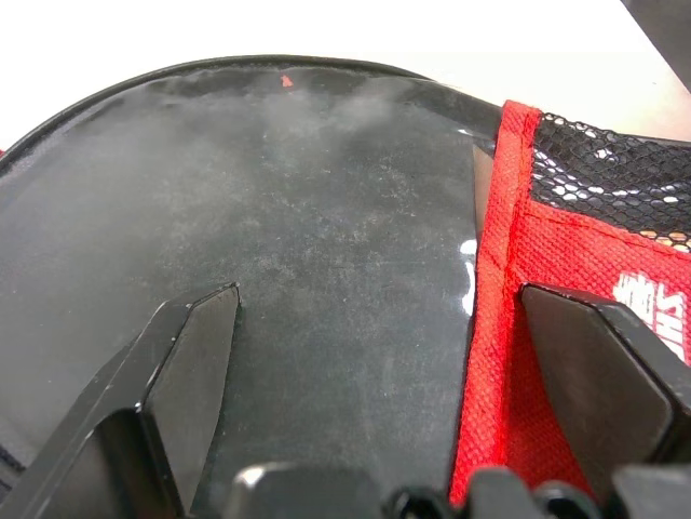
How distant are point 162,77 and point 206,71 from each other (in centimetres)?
1.9

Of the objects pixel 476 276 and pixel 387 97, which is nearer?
pixel 476 276

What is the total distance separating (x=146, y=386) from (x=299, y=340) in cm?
4.8

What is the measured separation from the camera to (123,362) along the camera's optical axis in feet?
0.219

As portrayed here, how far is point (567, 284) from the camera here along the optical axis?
111mm

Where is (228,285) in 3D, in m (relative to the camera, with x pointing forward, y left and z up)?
(0.103, 0.029, -0.006)

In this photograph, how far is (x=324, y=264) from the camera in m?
0.119

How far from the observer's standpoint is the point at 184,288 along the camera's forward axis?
11.4 centimetres

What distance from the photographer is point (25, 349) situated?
4.06 inches

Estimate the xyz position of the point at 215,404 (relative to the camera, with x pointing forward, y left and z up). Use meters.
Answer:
(0.088, 0.027, -0.030)

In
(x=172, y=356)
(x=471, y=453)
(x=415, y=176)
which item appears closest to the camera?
(x=172, y=356)

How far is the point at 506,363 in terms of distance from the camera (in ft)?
0.330

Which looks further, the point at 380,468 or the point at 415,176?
the point at 415,176

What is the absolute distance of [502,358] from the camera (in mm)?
101

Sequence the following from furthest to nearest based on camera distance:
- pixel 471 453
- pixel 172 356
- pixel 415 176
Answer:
pixel 415 176 → pixel 471 453 → pixel 172 356

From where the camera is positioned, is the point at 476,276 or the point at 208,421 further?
the point at 476,276

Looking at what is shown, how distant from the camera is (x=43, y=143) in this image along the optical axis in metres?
0.154

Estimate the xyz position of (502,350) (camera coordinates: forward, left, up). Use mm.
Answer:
(102, -37, -21)

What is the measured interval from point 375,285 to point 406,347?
1.9cm

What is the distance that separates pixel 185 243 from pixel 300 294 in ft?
0.127

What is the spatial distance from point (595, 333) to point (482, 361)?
0.098 feet

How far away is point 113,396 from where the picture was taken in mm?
61

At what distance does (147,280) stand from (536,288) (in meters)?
0.100
